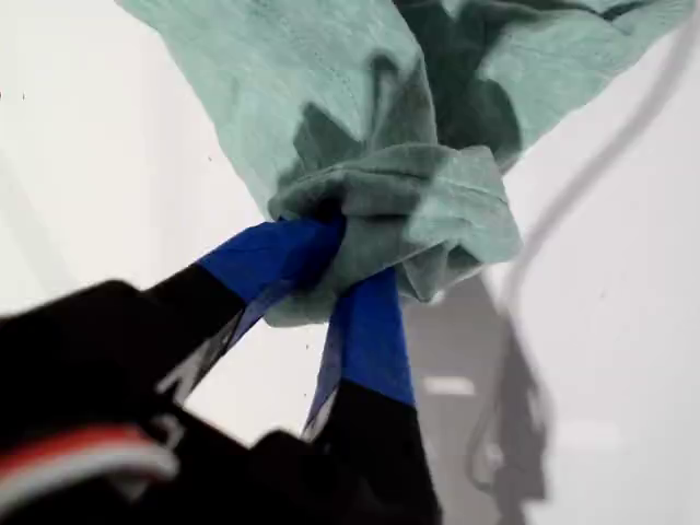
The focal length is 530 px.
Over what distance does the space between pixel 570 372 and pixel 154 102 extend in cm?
24.4

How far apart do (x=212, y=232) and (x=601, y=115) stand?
0.635 ft

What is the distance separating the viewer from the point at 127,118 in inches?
11.31

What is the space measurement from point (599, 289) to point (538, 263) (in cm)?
2.7

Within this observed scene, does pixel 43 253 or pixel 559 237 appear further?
pixel 43 253

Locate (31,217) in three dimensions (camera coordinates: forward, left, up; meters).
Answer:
(0.334, 0.194, 0.028)

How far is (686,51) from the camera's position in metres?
0.195

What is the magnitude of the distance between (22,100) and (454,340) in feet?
0.898

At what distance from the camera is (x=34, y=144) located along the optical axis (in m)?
0.314

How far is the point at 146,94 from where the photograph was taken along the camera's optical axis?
279 millimetres

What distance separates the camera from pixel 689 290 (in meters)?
0.222

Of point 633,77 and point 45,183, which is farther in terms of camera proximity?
point 45,183

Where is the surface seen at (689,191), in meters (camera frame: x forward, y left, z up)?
(0.211, -0.134, 0.028)

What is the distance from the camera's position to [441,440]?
28.3 centimetres

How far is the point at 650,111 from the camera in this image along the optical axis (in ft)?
0.674

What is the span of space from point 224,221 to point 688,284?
21.7 cm

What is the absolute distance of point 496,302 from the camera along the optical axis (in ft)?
0.821

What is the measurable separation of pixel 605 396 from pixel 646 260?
0.218ft

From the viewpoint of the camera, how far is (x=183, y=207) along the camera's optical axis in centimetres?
29.2

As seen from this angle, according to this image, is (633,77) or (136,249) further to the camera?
(136,249)

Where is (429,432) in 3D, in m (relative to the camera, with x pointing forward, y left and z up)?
(0.285, -0.044, -0.090)
